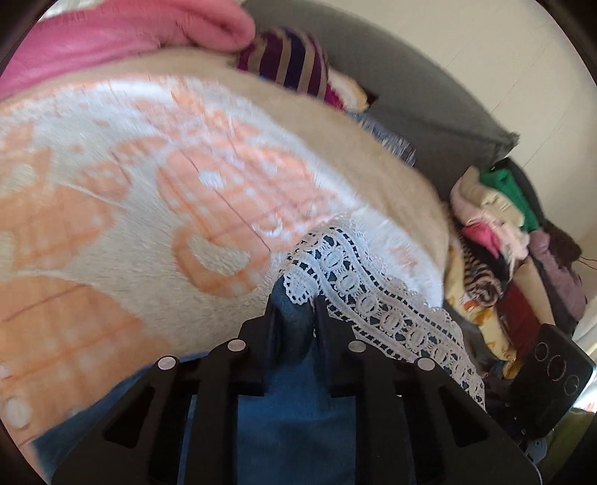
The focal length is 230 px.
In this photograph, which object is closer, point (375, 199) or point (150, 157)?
point (150, 157)

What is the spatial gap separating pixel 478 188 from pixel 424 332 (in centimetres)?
90.8

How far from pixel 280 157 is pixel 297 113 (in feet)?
1.019

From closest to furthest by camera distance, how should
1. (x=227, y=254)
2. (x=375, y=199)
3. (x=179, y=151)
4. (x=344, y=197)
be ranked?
(x=227, y=254) → (x=179, y=151) → (x=344, y=197) → (x=375, y=199)

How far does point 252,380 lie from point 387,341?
82 mm

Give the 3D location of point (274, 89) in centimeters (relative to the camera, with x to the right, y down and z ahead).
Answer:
(-7.1, -50.1, 60.9)

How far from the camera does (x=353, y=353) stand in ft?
0.241

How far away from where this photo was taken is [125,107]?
21.8 centimetres

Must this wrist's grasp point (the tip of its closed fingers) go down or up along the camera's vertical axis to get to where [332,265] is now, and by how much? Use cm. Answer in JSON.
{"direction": "up", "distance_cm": 2.4}

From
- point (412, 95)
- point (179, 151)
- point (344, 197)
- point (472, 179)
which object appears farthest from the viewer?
point (412, 95)

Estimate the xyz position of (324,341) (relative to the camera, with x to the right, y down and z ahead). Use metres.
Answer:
(0.011, 0.038, 0.085)

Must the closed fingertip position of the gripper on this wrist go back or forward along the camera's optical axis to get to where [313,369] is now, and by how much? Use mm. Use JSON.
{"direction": "back", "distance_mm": 27}

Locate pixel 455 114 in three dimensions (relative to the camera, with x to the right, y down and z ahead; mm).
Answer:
(836, -692, 841)

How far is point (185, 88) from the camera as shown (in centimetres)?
31.3

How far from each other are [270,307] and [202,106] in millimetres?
344

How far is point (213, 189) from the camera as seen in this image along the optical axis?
21.5 cm

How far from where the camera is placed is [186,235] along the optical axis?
0.172 metres

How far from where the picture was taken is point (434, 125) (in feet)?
3.004

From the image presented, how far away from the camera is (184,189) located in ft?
0.644

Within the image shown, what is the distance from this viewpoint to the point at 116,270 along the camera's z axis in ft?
0.409

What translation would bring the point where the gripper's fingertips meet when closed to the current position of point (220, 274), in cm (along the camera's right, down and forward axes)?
(-5.8, -1.3, 3.8)

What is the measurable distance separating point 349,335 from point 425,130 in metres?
1.250

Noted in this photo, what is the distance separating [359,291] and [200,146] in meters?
0.242

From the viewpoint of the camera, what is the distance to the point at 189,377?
6.1cm

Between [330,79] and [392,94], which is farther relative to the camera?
[392,94]

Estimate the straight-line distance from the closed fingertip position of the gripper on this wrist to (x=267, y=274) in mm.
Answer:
64

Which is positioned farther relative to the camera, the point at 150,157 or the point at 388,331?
the point at 150,157
